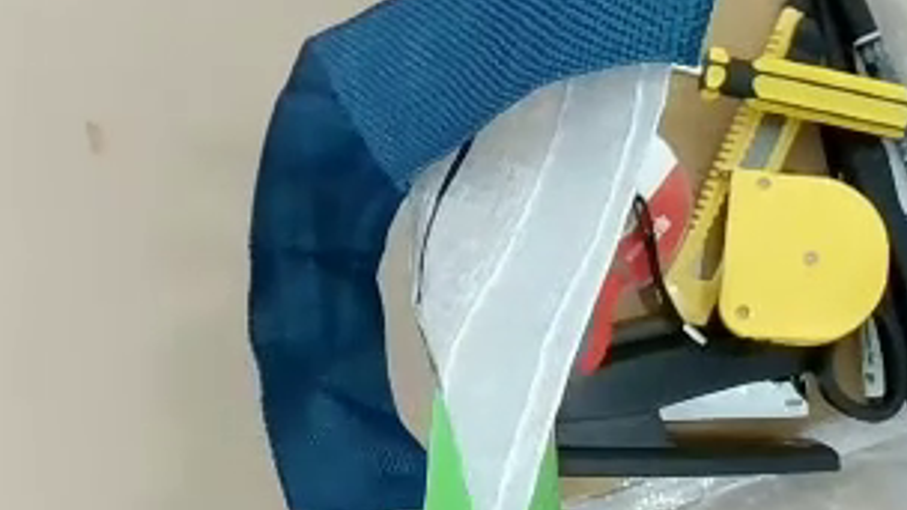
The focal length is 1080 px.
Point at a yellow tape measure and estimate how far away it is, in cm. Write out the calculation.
Pixel: (804, 257)
Edges: (794, 343), (813, 177)
Span in pixels = √((813 − 794)² + (343 − 177)²) = 167 px
Actual span ≈ 5.5 cm
Depth = focal length × actual span ÷ span in pixels = 1080 × 5.5 ÷ 167 = 35.6 cm
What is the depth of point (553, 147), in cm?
13.0
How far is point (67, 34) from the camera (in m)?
0.42
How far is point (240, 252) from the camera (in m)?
0.41
